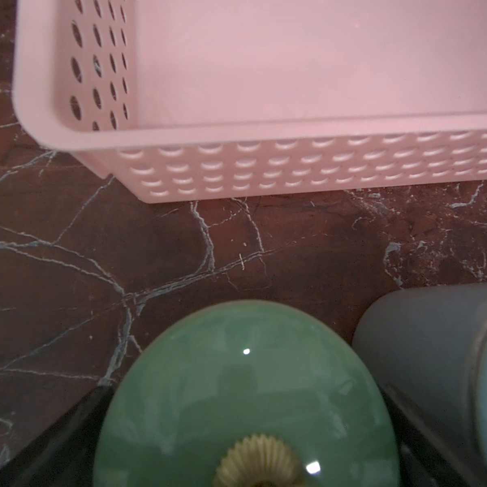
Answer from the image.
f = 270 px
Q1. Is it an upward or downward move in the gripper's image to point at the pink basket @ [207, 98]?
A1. up

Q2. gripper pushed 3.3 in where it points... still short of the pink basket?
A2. Yes.

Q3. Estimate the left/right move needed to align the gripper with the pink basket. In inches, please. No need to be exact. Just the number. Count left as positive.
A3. 1

